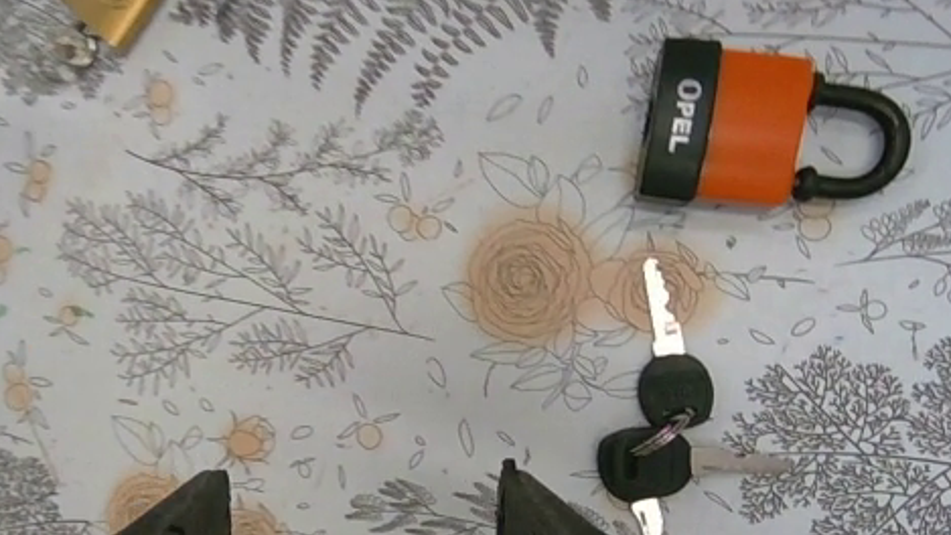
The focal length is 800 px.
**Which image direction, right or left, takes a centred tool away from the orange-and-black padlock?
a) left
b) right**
a) left

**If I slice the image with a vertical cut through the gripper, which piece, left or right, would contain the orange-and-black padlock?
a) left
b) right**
b) right

